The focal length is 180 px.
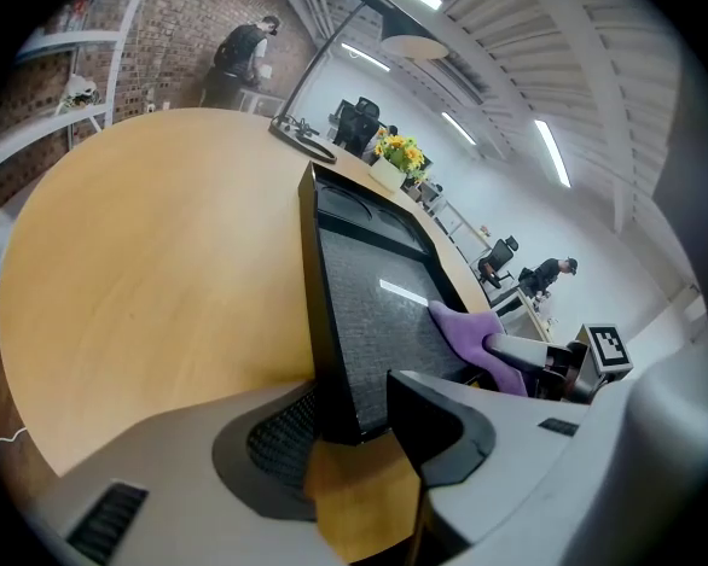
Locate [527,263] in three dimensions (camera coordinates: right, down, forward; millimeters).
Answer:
(3202, -358, 2614)

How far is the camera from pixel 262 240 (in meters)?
0.154

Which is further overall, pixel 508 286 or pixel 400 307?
pixel 508 286

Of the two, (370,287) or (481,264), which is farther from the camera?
(481,264)

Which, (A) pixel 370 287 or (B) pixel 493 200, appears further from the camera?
(B) pixel 493 200

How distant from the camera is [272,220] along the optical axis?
0.178 m

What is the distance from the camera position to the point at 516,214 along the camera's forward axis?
2.938 metres

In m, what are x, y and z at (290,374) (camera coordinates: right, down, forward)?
(-0.039, 0.056, 0.101)

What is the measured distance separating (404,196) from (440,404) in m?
0.747

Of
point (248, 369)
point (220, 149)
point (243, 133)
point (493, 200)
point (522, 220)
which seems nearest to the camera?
point (248, 369)

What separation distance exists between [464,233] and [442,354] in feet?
14.898

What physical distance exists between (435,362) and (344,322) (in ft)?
0.343

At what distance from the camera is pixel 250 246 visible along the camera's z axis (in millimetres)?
143

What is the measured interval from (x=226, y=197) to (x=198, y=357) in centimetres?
16.4

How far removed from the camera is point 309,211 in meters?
0.180

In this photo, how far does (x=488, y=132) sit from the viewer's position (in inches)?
112.44

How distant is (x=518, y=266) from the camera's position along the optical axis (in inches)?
108.40

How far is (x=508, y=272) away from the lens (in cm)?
291.8

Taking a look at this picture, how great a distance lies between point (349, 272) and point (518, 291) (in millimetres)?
3059

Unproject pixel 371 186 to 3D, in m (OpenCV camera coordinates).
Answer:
(0.050, -0.279, 0.489)

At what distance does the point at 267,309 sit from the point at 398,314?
119 mm

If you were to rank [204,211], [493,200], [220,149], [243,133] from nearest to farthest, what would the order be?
[204,211], [220,149], [243,133], [493,200]

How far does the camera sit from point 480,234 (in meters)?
2.664
